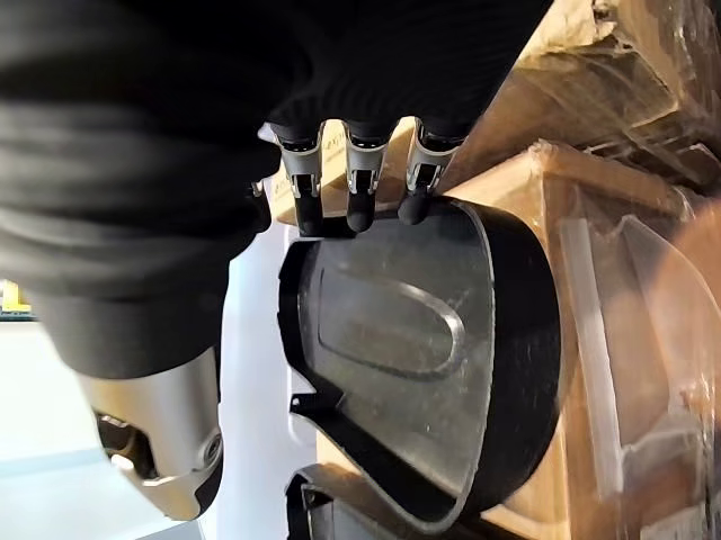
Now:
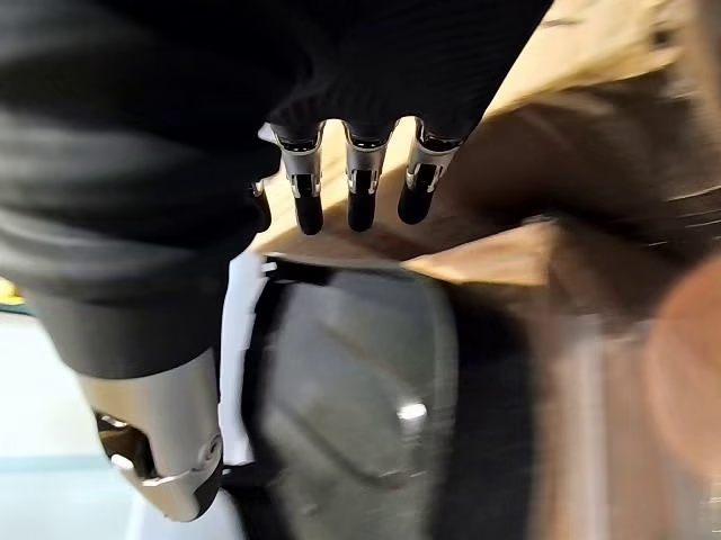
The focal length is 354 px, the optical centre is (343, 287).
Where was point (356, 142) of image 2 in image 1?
on the gripper
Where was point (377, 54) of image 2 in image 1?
on the gripper
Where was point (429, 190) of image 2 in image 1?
on the gripper
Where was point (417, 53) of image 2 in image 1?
on the gripper
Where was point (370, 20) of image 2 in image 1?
on the gripper
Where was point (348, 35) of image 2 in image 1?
on the gripper
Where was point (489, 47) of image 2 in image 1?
on the gripper
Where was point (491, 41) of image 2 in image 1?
on the gripper
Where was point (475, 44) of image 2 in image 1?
on the gripper
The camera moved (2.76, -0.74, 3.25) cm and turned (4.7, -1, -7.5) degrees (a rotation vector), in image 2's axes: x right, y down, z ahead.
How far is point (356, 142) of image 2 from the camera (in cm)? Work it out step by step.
Same point in image 1: it moves with the camera, so can't triangulate
Depth by eye ≈ 12.8 cm
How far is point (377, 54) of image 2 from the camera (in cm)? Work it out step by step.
Same point in image 1: it moves with the camera, so can't triangulate
Depth by eye ≈ 6.5 cm
